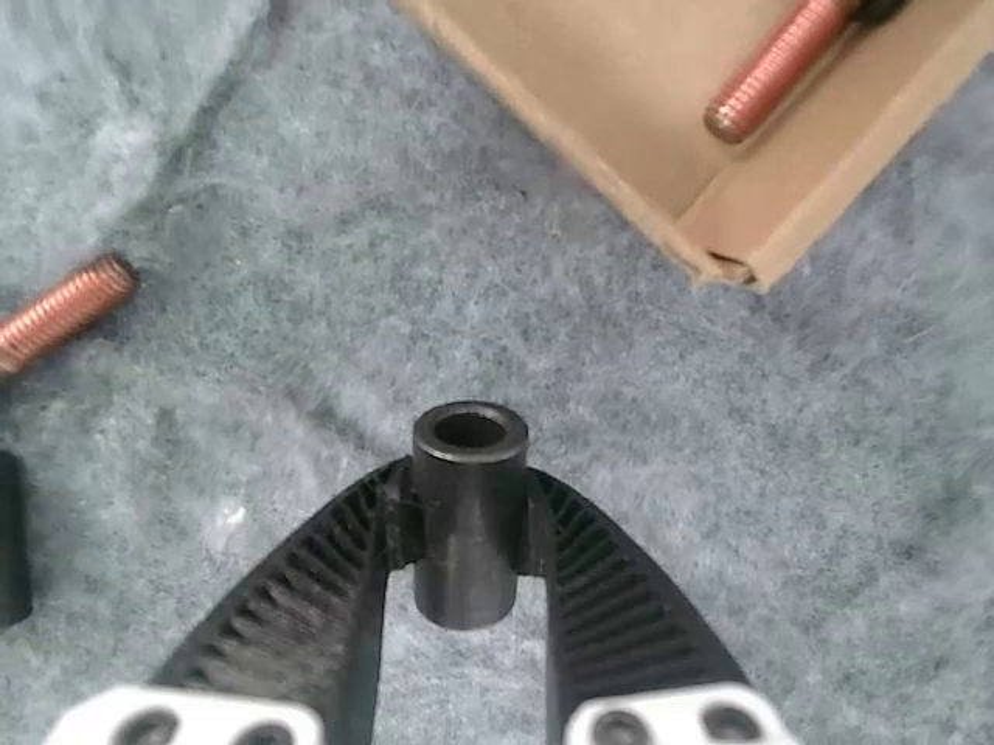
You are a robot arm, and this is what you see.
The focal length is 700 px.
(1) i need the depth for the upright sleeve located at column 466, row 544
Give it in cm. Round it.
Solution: Approx. 11 centimeters
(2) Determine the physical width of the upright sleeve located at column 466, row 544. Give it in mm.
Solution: Approx. 27 millimeters
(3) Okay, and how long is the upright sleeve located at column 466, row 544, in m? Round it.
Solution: Approx. 0.04 meters
